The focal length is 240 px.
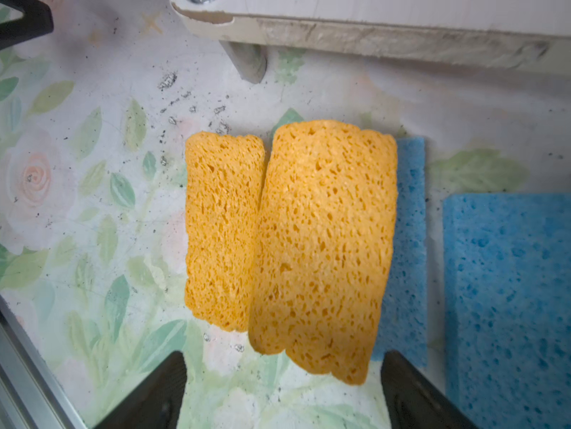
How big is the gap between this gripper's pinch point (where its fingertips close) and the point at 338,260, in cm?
4.8

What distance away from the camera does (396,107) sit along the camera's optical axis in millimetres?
161

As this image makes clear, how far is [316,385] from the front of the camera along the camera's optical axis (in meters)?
0.148

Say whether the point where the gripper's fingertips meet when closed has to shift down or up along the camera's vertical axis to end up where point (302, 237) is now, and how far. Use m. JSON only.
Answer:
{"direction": "up", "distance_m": 0.044}

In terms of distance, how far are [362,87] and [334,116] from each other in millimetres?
25

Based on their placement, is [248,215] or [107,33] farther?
[107,33]

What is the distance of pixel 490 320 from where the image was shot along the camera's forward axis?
11.9cm

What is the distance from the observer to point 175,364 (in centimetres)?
8.2

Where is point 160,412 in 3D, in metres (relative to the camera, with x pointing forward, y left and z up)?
(0.071, 0.038, -0.057)

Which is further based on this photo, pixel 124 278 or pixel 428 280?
pixel 124 278

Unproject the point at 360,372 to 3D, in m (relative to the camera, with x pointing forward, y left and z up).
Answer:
(0.103, -0.033, -0.065)

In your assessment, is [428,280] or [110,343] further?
[110,343]

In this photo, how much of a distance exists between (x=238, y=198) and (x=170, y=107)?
116 mm

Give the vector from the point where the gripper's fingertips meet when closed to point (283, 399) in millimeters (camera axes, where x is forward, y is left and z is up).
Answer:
(59, 0, -57)

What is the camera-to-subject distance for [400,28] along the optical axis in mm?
101

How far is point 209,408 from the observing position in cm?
16.1

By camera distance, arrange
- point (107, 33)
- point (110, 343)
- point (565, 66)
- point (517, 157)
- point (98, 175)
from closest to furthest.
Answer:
1. point (565, 66)
2. point (517, 157)
3. point (110, 343)
4. point (98, 175)
5. point (107, 33)

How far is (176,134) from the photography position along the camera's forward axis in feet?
0.652

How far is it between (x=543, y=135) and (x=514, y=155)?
17 millimetres

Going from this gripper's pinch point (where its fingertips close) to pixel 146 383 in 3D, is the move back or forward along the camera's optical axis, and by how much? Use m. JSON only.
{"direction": "back", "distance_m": 0.020}

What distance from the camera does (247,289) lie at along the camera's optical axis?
13.3 centimetres

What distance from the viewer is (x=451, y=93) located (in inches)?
6.08

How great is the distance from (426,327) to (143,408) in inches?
5.15

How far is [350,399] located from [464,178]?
0.143 metres

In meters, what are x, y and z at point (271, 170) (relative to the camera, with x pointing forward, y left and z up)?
(0.126, 0.007, 0.021)

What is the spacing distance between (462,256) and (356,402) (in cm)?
10.0

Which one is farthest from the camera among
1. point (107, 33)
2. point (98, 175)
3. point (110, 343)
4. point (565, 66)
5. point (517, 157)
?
point (107, 33)
